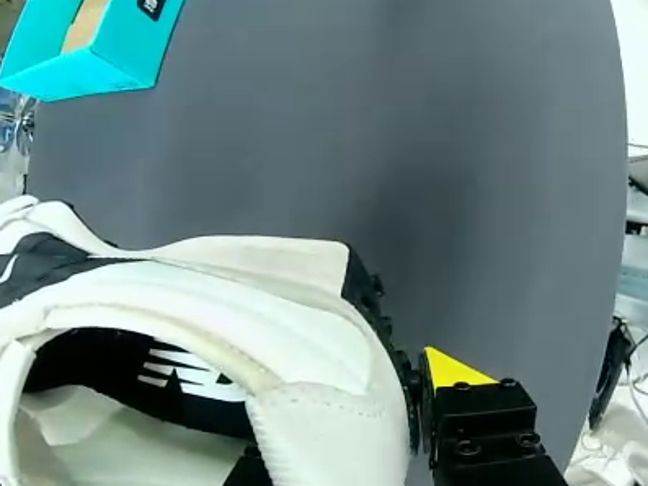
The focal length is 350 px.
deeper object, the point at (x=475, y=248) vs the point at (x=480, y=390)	The point at (x=475, y=248).
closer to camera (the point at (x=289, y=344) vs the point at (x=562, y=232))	The point at (x=289, y=344).
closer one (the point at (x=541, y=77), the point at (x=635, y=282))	The point at (x=541, y=77).
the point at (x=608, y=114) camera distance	31.9 centimeters.
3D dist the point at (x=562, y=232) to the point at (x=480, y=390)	36.6 centimeters.
